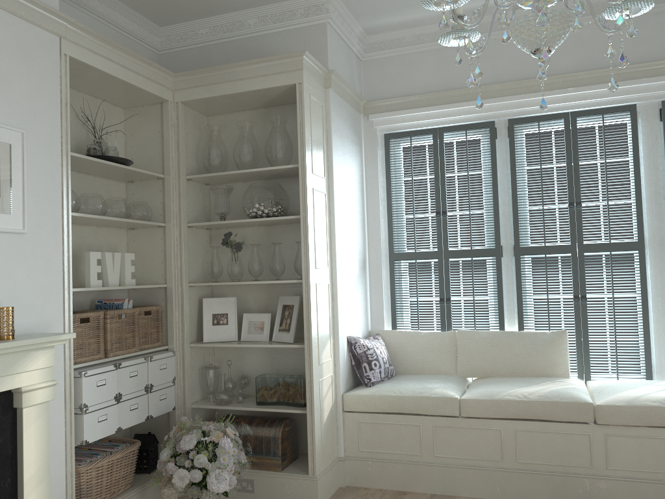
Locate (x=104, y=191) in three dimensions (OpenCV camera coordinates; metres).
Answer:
(-1.51, -0.38, 3.80)

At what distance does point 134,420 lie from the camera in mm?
3381

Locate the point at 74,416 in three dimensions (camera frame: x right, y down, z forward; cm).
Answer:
(-135, 87, 302)

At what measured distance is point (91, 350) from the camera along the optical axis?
3.24 m

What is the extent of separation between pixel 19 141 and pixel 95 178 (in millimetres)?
1010

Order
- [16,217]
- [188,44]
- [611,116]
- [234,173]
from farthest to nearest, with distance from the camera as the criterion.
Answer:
1. [188,44]
2. [611,116]
3. [234,173]
4. [16,217]

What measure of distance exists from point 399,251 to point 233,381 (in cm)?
165

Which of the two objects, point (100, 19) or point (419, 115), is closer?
point (100, 19)

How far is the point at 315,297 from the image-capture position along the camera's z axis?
362 cm

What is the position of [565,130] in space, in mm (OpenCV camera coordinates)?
(1689, -865, 4179)

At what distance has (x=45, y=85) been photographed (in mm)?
2909

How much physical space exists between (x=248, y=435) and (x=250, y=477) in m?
0.25

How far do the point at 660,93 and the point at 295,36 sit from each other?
2.59 meters

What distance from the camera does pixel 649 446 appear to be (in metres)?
3.28

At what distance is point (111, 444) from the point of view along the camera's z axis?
3440 millimetres

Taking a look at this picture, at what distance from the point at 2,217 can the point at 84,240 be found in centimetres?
100

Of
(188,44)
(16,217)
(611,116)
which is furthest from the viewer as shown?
(188,44)

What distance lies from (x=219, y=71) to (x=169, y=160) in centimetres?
68

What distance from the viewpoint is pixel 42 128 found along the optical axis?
113 inches

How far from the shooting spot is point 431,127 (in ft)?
15.0

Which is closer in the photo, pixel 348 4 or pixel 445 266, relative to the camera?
pixel 348 4

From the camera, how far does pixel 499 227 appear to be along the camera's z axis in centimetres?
431
